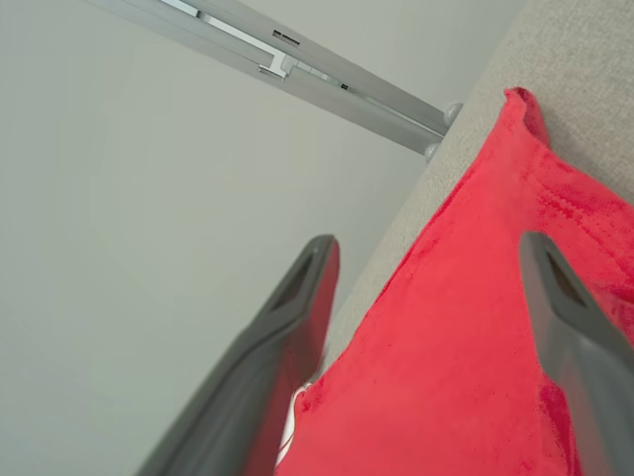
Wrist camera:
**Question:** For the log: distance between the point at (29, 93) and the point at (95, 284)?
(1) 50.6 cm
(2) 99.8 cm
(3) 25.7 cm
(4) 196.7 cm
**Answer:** 3

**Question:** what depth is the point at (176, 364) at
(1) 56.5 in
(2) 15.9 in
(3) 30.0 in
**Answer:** 3

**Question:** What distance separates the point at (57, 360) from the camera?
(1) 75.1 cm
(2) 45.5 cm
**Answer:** 1

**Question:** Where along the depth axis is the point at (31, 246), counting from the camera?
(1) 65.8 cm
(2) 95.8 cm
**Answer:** 1

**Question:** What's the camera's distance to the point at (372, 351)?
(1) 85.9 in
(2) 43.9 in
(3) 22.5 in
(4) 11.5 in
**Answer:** 4

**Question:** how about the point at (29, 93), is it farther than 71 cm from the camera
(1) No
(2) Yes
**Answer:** 1

